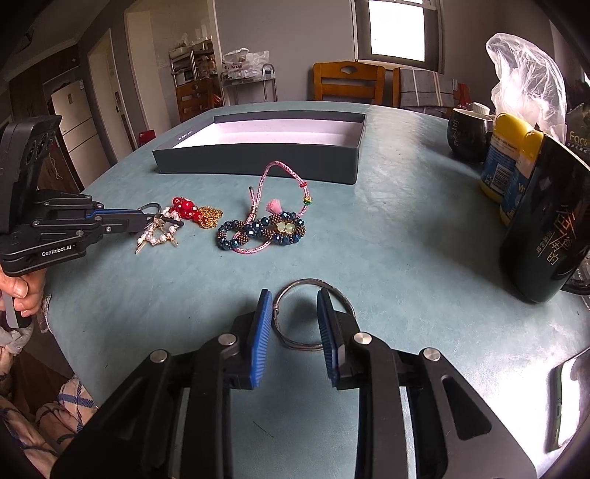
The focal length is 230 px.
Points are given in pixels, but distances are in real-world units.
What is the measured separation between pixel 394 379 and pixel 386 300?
82 mm

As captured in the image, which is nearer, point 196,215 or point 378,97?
point 196,215

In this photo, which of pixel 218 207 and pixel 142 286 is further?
pixel 218 207

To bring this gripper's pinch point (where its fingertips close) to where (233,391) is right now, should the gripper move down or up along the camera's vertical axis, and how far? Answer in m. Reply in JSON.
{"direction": "down", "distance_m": 0.042}

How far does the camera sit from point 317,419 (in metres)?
0.085

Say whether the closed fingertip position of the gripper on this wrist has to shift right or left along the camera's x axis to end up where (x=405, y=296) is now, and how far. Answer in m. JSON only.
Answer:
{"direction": "right", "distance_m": 0.072}

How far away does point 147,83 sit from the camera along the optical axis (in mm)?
1600

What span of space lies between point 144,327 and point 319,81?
55.49 inches

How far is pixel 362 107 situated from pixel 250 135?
1.153 feet

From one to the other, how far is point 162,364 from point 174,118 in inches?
113.85

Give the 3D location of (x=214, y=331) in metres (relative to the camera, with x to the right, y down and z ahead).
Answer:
(-0.047, 0.054, 0.124)

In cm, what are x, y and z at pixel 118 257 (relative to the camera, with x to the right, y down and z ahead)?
(-17.5, 1.5, 17.9)

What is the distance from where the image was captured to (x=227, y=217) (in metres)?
0.203

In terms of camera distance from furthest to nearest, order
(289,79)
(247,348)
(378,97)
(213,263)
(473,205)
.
1. (289,79)
2. (378,97)
3. (473,205)
4. (213,263)
5. (247,348)

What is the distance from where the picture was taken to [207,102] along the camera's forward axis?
4.716 feet

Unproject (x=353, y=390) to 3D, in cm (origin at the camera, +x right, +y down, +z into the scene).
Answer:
(3.1, 7.5, 9.4)

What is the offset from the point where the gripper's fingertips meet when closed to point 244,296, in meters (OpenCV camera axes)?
(-0.032, -0.001, 0.012)

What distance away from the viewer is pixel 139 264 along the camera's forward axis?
16.9 centimetres

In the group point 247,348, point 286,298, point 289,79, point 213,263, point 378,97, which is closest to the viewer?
point 247,348

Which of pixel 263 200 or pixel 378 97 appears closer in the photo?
pixel 263 200

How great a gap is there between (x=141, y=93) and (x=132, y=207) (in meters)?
2.436

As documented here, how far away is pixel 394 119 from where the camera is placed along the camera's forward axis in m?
0.435

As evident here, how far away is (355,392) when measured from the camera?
0.093 meters

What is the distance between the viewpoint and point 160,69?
164.8 centimetres

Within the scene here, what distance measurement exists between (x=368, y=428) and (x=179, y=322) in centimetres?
12.9

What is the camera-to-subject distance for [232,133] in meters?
0.400

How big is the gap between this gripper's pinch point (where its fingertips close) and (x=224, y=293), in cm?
4.9
